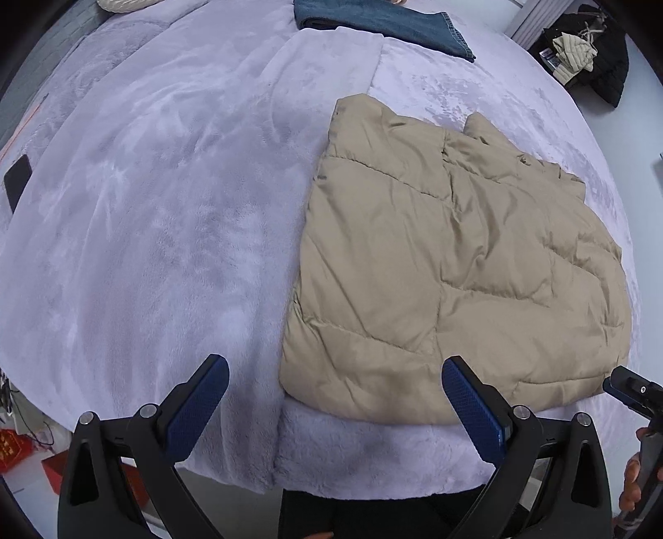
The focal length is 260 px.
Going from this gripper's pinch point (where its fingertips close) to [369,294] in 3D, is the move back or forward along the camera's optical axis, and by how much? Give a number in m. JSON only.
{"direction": "forward", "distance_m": 0.032}

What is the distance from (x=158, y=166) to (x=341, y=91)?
23.4cm

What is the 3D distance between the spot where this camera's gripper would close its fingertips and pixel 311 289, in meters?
0.047

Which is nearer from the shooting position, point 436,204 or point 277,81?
point 436,204

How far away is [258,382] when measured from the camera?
0.173m

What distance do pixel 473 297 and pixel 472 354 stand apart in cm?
4.3

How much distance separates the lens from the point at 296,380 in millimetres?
164

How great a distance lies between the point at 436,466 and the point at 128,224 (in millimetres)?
348

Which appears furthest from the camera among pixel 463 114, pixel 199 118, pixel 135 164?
pixel 463 114

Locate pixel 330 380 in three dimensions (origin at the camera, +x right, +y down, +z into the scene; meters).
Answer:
(-0.002, 0.066, 0.165)

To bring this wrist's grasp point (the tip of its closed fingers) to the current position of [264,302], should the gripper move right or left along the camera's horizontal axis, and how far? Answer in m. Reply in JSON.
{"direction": "left", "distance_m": 0.053}

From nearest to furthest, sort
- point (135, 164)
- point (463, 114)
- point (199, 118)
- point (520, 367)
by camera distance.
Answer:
point (520, 367), point (135, 164), point (199, 118), point (463, 114)

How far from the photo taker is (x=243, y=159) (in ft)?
0.712

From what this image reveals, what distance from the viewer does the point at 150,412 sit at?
5.9 cm

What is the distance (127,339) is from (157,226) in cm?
10.1

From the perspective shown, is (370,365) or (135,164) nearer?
(370,365)

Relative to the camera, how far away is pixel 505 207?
0.596 feet

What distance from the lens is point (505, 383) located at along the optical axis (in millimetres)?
154

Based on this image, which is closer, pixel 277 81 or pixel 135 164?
pixel 135 164

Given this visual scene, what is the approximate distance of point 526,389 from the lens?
6.11 inches

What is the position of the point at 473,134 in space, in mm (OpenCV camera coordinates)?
(177, -187, 250)

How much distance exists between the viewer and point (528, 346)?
0.518 feet

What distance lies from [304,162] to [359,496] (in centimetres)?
30.7

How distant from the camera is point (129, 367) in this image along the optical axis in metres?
0.154

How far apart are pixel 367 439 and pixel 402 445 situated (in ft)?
0.101

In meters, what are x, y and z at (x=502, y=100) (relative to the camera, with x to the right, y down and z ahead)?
(0.348, -0.374, 0.344)

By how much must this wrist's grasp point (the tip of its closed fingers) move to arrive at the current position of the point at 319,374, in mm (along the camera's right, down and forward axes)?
(-9, 26, 33)
